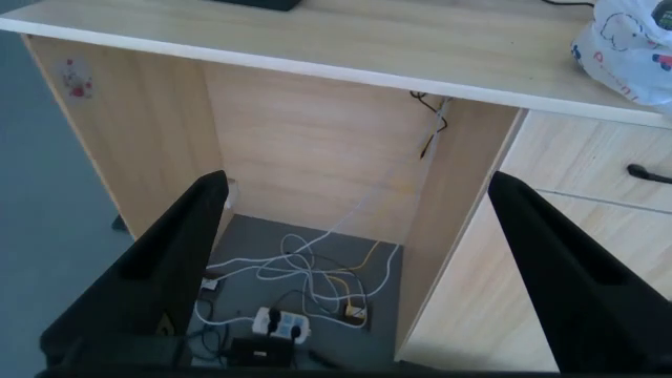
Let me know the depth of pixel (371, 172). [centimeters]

112.7 cm.

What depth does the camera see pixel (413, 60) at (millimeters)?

459 mm.

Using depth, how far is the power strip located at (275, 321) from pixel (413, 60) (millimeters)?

939 mm.

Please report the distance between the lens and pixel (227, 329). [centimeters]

113.3 cm.

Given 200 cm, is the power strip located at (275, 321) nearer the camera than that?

Yes.

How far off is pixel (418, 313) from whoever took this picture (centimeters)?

85.1 cm.

